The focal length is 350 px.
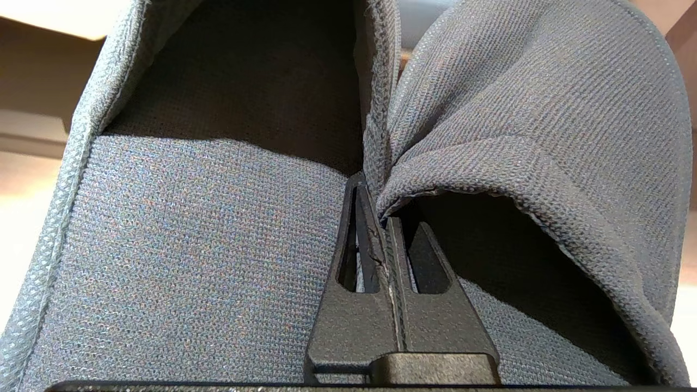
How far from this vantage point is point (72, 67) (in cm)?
87.9

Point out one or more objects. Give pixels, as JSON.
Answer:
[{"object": "slippers", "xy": [381, 136]}]
